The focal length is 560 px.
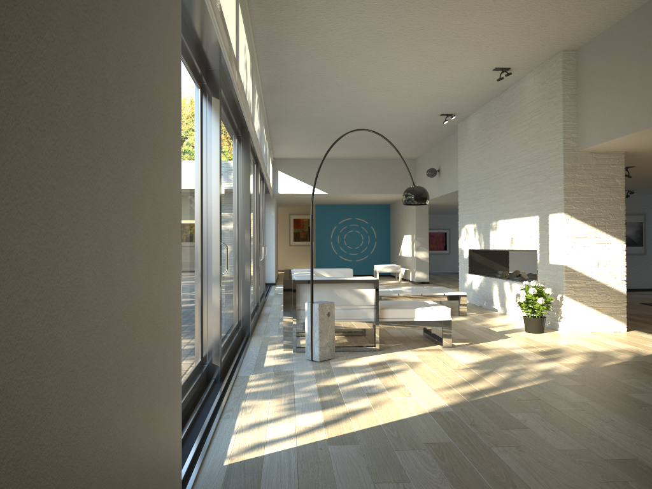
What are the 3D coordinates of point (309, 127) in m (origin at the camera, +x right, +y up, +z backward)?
(-0.29, 1.95, -10.05)

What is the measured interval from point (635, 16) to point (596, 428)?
3931 millimetres

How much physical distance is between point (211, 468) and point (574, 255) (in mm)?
4899

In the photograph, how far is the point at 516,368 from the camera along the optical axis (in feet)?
14.2

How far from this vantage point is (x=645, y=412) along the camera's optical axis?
317cm

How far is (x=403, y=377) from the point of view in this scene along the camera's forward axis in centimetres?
404

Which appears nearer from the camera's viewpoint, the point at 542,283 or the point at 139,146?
the point at 139,146

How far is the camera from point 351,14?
5.13 m

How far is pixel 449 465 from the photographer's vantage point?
243 cm

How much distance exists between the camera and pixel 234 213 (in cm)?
558

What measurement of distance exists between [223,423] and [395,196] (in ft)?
38.8

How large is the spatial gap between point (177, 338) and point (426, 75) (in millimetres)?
5795

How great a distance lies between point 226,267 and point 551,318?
404 cm

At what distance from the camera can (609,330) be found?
20.0 ft

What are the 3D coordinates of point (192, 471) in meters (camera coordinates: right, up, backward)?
(-0.57, -1.00, -2.42)

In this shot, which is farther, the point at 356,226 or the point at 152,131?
the point at 356,226

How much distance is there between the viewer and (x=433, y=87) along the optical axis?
297 inches

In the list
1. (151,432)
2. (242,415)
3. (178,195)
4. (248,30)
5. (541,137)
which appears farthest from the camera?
(541,137)

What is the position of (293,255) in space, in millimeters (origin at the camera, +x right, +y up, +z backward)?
(-1210, -656, -20830)

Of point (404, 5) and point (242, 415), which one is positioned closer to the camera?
point (242, 415)

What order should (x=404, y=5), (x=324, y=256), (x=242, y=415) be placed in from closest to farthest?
(x=242, y=415), (x=404, y=5), (x=324, y=256)

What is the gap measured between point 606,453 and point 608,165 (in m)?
4.34

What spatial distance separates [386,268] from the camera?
1423 centimetres
